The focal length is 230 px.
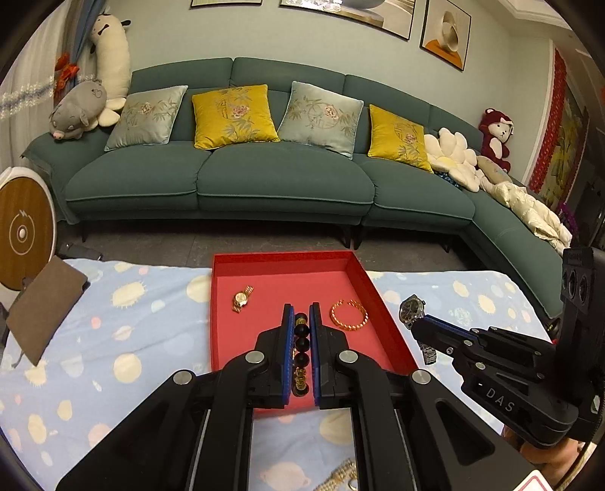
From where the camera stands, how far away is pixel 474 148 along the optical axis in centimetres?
146.5

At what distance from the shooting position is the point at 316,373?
0.077 metres

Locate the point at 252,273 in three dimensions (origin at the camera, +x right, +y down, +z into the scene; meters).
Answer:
(-0.085, 0.033, 0.382)

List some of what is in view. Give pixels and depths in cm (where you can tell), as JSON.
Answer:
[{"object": "gold bangle", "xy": [348, 315]}, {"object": "gold watch", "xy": [242, 298], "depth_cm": 33.0}, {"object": "red tray", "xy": [393, 336], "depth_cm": 29.4}, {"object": "dark bead bracelet", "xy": [302, 343]}, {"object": "green sofa", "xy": [264, 181], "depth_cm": 80.9}]

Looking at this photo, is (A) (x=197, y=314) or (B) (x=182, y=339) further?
(A) (x=197, y=314)

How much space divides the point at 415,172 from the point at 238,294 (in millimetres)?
1124

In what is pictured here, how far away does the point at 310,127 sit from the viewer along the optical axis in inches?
42.02

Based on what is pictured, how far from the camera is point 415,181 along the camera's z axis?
1003 mm

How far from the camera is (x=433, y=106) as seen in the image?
1.316 m

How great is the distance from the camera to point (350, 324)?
34.1 centimetres

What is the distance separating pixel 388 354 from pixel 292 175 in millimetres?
715

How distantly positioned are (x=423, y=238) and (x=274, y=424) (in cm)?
145.2

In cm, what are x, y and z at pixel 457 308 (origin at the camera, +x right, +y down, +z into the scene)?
(31.8, 11.2, 40.1)

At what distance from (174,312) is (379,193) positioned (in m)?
0.865

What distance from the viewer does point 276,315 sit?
0.335 meters

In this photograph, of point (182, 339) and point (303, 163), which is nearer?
point (182, 339)

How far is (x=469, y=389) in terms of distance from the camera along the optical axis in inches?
3.61

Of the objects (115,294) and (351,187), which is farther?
(351,187)
